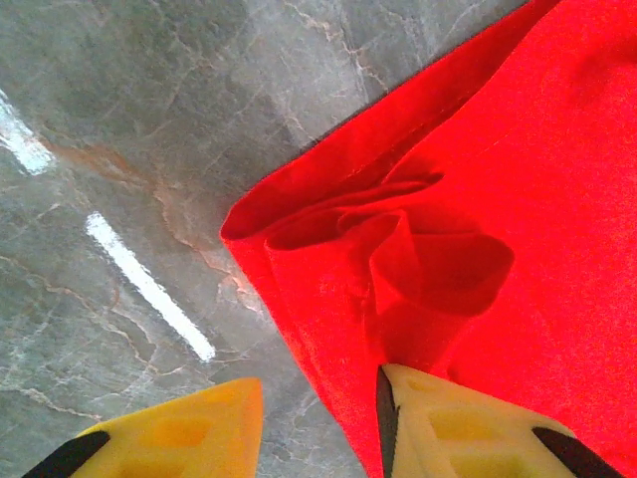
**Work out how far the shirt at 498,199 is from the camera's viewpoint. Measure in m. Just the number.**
0.13

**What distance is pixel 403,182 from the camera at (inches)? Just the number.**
5

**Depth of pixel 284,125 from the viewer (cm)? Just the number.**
10

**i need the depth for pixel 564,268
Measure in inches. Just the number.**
6

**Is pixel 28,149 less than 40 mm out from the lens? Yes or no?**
No.

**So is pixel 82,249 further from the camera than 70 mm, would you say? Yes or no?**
Yes.

